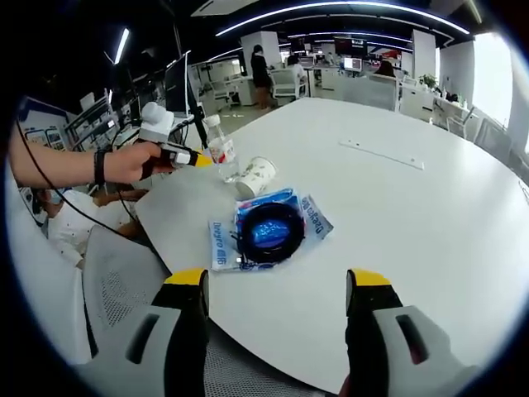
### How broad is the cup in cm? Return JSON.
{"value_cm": 5.3}

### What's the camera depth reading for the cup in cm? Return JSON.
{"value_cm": 37.1}

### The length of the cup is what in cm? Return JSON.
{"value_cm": 10.2}

